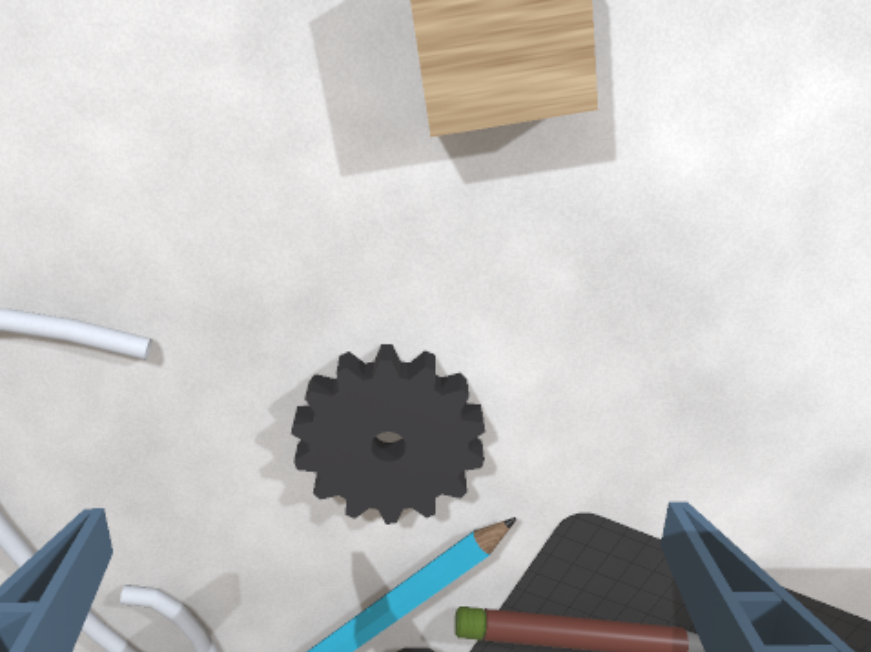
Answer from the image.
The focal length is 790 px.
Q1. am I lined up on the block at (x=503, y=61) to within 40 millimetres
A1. No.

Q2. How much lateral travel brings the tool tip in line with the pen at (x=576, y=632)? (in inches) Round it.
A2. That's 2 inches to the right.

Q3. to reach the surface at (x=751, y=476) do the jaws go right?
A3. Yes.

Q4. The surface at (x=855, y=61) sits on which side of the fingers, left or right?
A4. Confirmed: right.

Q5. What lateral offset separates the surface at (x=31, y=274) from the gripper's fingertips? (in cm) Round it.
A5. Best guess: 9 centimetres to the left.

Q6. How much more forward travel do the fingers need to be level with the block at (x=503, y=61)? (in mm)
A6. Something like 62 millimetres.

